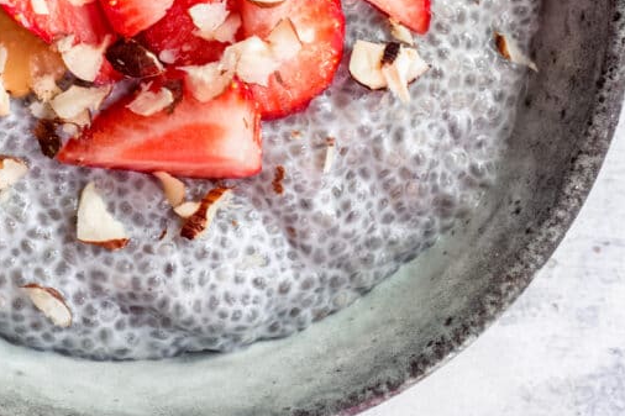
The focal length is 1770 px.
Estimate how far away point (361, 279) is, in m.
0.309
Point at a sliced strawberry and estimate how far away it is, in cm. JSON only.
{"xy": [177, 137], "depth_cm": 29.4}
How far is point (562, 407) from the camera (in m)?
0.339
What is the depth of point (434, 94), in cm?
30.7
